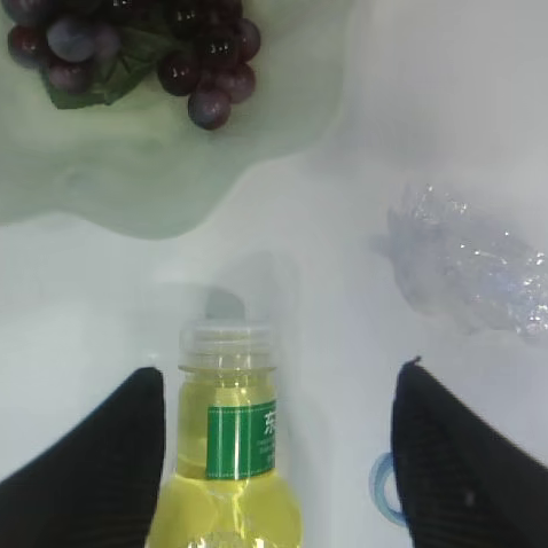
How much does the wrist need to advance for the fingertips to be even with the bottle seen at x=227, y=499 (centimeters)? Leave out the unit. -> 5.8
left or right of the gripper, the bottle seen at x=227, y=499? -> left
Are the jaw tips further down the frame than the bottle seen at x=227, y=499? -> no
